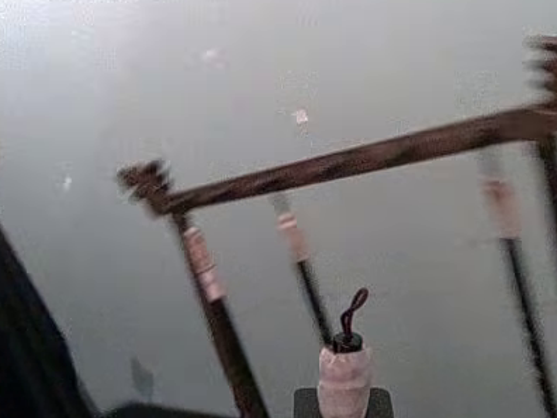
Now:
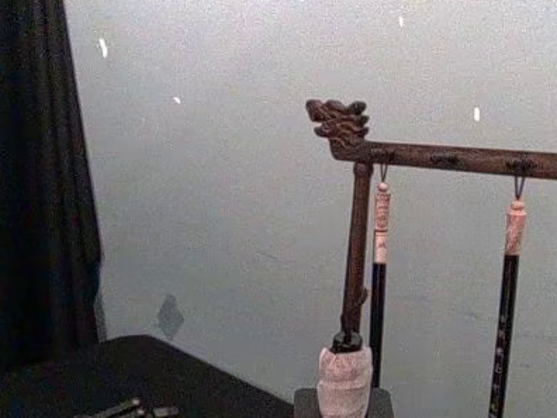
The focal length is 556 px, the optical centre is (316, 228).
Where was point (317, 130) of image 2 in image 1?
[136, 193]
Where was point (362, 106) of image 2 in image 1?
[156, 164]
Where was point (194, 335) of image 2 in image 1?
[167, 387]
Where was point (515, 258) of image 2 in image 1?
[305, 261]
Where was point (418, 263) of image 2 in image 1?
[311, 262]
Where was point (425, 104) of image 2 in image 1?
[259, 120]
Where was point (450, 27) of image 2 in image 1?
[251, 45]
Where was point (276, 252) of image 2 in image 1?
hidden
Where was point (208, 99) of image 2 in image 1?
[92, 172]
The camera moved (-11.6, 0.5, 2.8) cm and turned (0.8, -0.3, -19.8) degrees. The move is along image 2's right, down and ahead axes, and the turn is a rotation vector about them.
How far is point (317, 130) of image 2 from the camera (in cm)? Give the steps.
Same point in image 1: (136, 193)
Lens distortion: small
Corrected for the turn = (136, 193) rotated by (-0.8, 0.3, 19.8) degrees = (161, 142)
Shift in x = 161 - 317 = -156 px
Pixels from centre = 161 - 316 = -155 px
Depth = (focal length * move right - pixels from centre * move ahead) / shift = (556 * (-11.6) - (-155) * 2.8) / (-156) = (-6449.6 - (-434)) / (-156) = -6015.6 / (-156) = 38.6 cm
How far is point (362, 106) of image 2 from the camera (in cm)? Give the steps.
Same point in image 1: (156, 164)
Lens distortion: small
Corrected for the turn = (156, 164) rotated by (-0.8, 0.3, 19.8) degrees = (189, 122)
Shift in x = 189 - 362 = -173 px
Pixels from centre = 189 - 316 = -127 px
Depth = (focal length * move right - pixels from centre * move ahead) / shift = (556 * (-11.6) - (-127) * 2.8) / (-173) = (-6449.6 - (-355.6)) / (-173) = -6094 / (-173) = 35.2 cm
